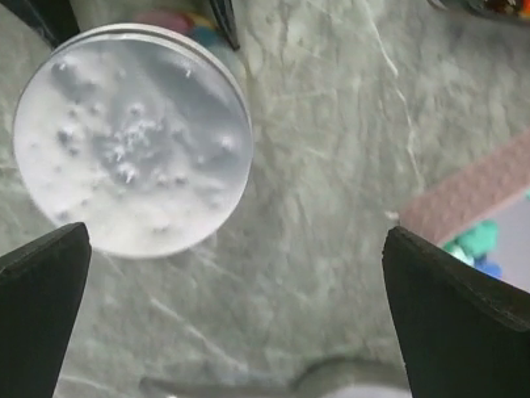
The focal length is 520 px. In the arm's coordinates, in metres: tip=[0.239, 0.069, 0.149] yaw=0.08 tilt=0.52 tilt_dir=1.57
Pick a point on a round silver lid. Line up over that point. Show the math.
Round silver lid: pixel (133, 129)
Going straight down, the gripper lands at: (231, 190)
Error right in the picture ~ -0.033 m
Error up in the picture ~ 0.023 m
Picture right, in the arm's axes = (cos(yaw), sin(yaw)) = (cos(0.08), sin(0.08)) = (0.997, 0.080)
Picture up, in the arm's axes = (-sin(yaw), cos(yaw)) = (-0.080, 0.997)
Move = error right * picture right + error up * picture up = -0.033 * (0.997, 0.080) + 0.023 * (-0.080, 0.997) = (-0.035, 0.020) m
Target = tip + move = (0.239, 0.069) + (-0.035, 0.020) = (0.204, 0.089) m
Length of the move = sqrt((-0.035)**2 + 0.020**2) = 0.040 m
Lined up before the move (within 0.02 m)? 0.040 >= 0.02, so no
